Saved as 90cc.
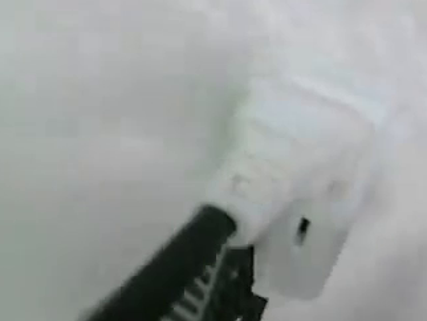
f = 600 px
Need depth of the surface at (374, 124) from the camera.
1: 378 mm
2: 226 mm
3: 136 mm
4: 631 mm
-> 3
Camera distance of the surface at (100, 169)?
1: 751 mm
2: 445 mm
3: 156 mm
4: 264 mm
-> 3
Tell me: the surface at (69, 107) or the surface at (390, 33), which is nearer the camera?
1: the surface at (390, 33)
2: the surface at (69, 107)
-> 1
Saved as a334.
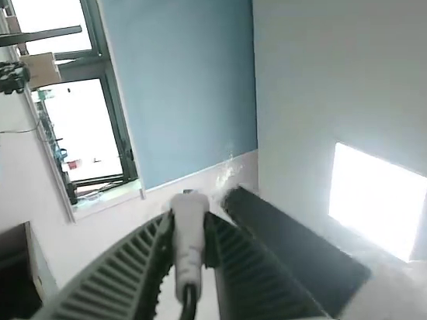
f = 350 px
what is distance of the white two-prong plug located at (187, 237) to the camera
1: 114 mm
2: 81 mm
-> 1
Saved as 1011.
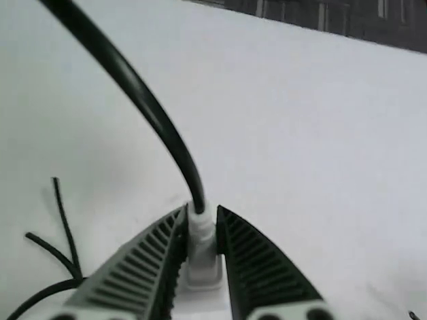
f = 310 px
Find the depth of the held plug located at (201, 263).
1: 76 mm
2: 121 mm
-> 2
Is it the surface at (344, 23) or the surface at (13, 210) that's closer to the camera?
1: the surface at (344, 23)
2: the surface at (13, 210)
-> 2
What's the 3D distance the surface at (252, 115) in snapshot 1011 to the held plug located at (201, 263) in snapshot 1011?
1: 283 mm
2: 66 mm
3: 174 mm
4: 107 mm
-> 3
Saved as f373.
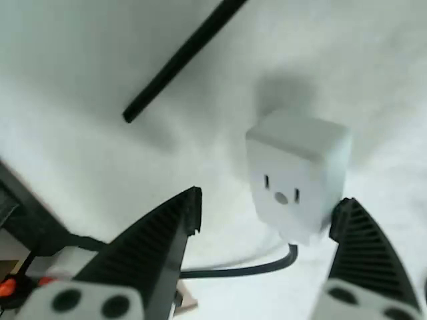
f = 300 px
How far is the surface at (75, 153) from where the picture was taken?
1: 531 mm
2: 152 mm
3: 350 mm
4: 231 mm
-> 2
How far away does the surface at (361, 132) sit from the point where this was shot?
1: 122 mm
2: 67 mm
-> 1
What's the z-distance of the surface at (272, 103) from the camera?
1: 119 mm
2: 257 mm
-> 1
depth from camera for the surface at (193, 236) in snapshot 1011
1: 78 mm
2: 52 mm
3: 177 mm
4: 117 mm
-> 4
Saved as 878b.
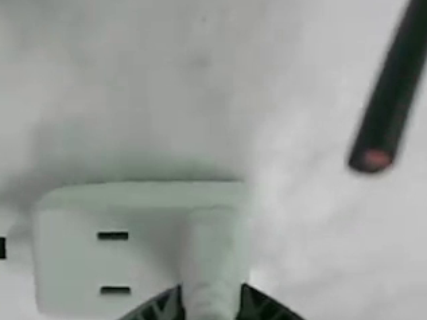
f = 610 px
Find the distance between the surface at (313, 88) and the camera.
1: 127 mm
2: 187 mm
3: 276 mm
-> 1
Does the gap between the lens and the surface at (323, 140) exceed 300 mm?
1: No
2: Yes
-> 1
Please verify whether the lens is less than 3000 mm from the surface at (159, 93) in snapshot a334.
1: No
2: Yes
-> 2
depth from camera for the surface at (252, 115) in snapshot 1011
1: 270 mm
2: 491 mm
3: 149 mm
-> 1
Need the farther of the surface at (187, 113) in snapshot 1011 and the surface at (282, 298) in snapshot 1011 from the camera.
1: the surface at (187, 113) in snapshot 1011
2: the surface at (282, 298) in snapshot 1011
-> 1
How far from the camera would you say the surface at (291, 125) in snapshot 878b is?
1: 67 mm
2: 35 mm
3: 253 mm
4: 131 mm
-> 4
